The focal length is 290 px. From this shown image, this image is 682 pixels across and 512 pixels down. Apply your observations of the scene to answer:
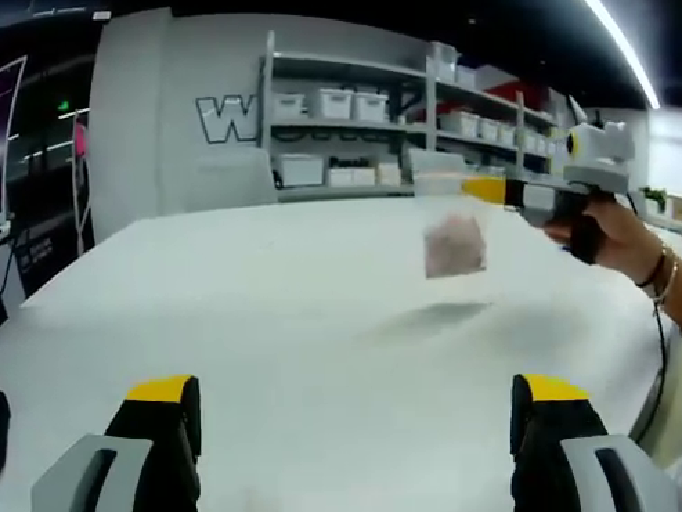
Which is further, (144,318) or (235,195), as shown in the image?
(235,195)

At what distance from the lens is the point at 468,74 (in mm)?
2388

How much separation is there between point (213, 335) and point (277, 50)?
2892 mm

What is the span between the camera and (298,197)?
237.7cm

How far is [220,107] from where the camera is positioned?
226.9cm

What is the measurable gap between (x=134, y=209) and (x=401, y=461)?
2855 millimetres

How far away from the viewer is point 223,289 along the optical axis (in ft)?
1.267

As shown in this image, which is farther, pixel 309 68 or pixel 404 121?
pixel 404 121

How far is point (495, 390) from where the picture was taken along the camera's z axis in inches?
7.62

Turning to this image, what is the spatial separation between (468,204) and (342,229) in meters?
0.489

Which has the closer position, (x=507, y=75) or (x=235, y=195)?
(x=235, y=195)

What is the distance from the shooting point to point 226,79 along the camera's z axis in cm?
220.4

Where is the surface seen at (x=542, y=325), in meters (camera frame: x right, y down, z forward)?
(0.235, 0.083, 0.276)

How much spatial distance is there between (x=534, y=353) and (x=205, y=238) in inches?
27.00

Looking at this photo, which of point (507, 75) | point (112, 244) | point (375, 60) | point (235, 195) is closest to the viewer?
point (112, 244)

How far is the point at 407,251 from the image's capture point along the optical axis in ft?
1.844

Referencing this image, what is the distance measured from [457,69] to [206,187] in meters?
2.588

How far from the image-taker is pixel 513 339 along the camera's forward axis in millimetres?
258

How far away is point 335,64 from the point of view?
1.911 meters

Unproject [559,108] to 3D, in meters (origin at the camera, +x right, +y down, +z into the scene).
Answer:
(3.364, -2.303, 3.159)

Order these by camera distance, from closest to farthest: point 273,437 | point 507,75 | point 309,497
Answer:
point 309,497
point 273,437
point 507,75

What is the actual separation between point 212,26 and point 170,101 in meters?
0.853

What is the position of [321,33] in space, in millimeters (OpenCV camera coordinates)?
(-224, -2224, 2315)
